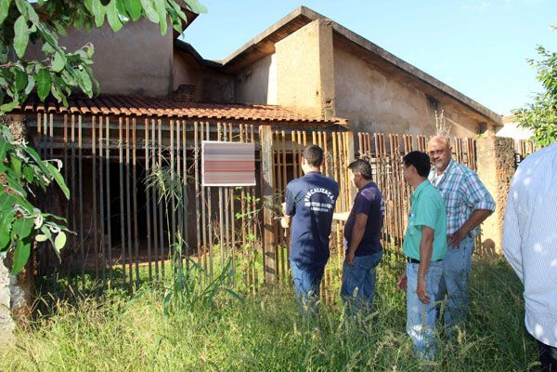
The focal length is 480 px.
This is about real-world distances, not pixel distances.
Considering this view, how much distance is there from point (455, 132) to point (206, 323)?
12.1 meters

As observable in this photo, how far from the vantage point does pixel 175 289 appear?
12.1ft

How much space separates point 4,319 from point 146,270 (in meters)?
3.70

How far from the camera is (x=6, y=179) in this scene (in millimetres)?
1673

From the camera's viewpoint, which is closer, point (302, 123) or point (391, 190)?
point (391, 190)

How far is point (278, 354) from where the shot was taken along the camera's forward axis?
9.58ft

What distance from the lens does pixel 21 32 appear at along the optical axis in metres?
1.74

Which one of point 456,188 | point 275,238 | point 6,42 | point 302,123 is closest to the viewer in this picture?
point 6,42

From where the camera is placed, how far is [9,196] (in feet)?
4.94

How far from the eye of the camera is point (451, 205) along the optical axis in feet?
14.1

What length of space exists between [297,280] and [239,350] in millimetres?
1396

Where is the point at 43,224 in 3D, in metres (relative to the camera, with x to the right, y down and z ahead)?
(-0.77, 0.13, 1.56)

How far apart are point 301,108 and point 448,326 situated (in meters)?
7.77

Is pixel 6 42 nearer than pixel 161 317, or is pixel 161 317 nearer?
pixel 6 42

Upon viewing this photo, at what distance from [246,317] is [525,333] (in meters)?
2.23

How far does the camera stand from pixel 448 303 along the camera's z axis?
3.90m

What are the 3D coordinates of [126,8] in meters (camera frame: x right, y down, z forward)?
(-0.55, -0.64, 1.73)

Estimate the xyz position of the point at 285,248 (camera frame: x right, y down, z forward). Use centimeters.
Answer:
(8, 73, 561)

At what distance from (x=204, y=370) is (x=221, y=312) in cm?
101

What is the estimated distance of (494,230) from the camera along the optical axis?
8.05 m

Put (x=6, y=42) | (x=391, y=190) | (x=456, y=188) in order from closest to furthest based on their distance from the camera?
(x=6, y=42) → (x=456, y=188) → (x=391, y=190)

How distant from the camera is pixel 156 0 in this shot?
1.71 meters

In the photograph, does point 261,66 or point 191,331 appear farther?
point 261,66
